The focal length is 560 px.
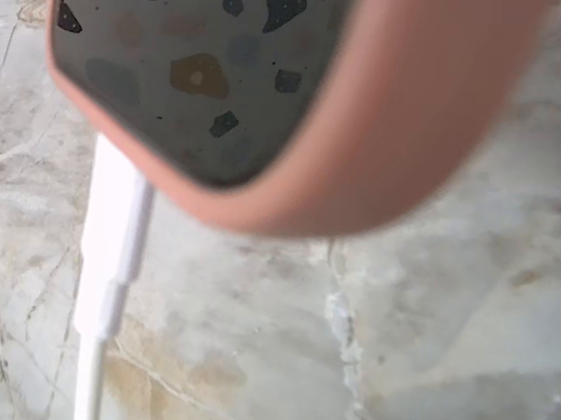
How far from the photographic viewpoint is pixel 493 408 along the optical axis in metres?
0.144

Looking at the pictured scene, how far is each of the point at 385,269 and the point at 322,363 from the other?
0.028 m

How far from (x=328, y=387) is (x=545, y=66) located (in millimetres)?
94

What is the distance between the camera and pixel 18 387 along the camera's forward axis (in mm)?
183

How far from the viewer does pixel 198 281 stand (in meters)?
0.177

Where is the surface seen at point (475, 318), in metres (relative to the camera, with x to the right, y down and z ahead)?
(0.041, 0.023, 0.152)

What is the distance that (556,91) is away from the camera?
16.9cm

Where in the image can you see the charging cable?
(89, 397)

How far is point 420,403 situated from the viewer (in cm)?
14.7

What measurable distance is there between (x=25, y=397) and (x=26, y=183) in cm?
8.6

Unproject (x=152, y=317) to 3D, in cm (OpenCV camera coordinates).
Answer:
(-4.0, 3.2, 17.7)

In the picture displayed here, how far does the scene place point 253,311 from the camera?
6.62 inches

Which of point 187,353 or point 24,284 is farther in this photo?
point 24,284

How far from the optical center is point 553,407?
0.141 meters

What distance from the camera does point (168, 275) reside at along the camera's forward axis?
18.1 cm

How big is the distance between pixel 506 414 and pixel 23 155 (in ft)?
0.622
